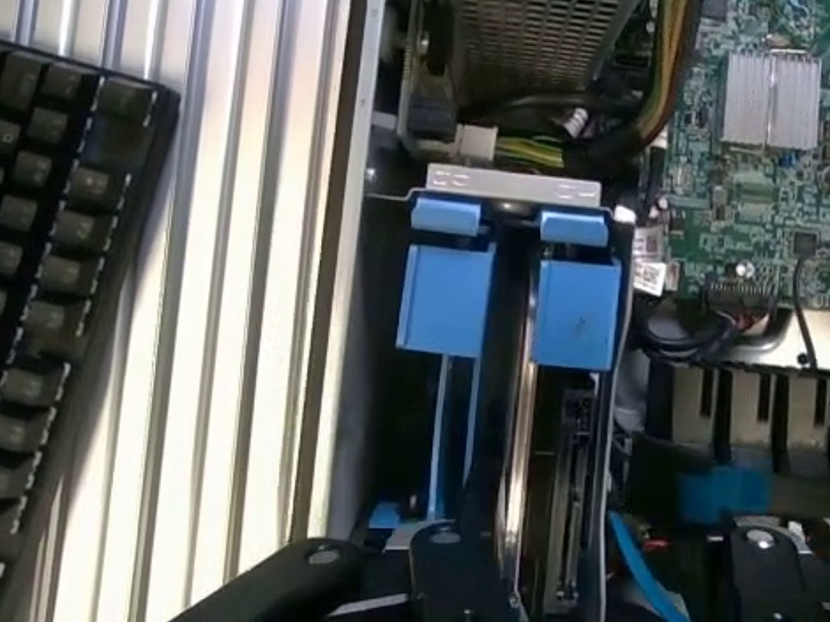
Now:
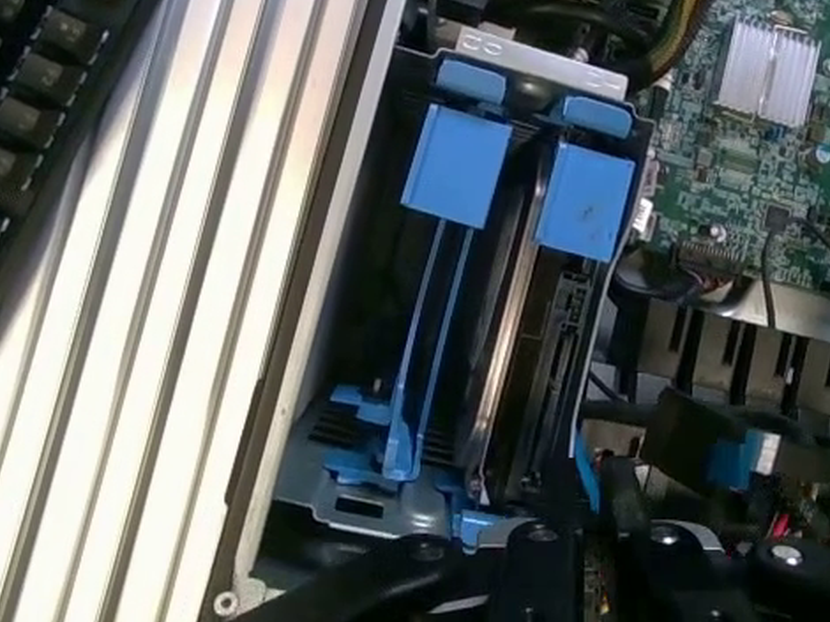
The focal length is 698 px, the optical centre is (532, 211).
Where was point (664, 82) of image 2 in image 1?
[659, 141]
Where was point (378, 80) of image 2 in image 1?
[353, 233]
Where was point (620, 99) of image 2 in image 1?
[596, 206]
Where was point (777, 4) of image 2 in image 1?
[771, 26]
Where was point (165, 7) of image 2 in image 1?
[180, 137]
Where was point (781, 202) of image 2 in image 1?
[806, 226]
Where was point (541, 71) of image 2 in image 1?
[511, 193]
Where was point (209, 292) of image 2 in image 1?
[261, 399]
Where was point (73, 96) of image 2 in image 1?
[108, 241]
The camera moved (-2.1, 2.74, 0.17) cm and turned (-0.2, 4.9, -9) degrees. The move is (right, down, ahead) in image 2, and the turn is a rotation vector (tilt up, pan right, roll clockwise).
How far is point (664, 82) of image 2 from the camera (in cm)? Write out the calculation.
Match in image 1: (659, 141)
Lens distortion: small
With the camera's turn undone = (659, 141) rotated by (0.2, -4.9, 9) degrees = (608, 155)
Shift in y = 155 - 82 = 73 px
Pixels from centre = 155 - 211 = -56 px
Depth = (focal length × move down - pixels from centre × move ahead) / shift = (698 × 2.74 - (-56) × 0.17) / 73 = (1912.52 - (-9.52)) / 73 = 1922.04 / 73 = 26.3 cm
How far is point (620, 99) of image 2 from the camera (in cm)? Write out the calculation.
Match in image 1: (596, 206)
Lens distortion: small
With the camera's turn undone = (596, 206) rotated by (0.2, -4.9, 9) degrees = (537, 209)
Shift in y = 209 - 99 = 110 px
Pixels from centre = 209 - 211 = -2 px
Depth = (focal length × move down - pixels from centre × move ahead) / shift = (698 × 2.74 - (-2) × 0.17) / 110 = (1912.52 - (-0.34)) / 110 = 1912.86 / 110 = 17.4 cm
